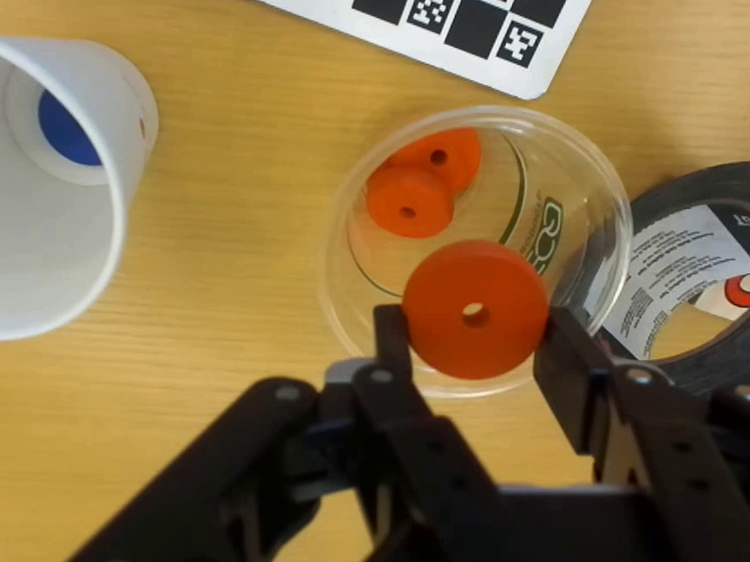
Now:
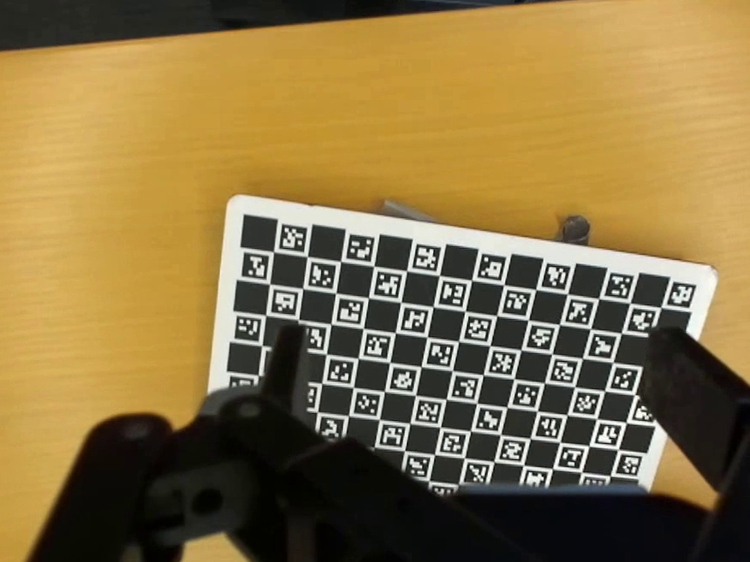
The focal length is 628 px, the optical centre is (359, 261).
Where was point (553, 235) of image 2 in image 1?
out of view
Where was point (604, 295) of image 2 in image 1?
out of view
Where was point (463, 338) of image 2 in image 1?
out of view
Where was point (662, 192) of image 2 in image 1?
out of view
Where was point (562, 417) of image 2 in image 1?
out of view
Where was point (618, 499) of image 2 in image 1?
on the gripper
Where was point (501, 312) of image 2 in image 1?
out of view
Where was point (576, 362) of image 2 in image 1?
out of view
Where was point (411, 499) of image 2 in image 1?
on the gripper
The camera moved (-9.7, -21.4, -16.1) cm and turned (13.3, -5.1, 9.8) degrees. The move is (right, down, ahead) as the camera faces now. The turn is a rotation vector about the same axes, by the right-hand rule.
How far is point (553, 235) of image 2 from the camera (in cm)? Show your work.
Match in image 1: out of view, so can't triangulate
Estimated depth ≈ 39.5 cm
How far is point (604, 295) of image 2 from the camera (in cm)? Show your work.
Match in image 1: out of view, so can't triangulate
Estimated depth ≈ 38.5 cm
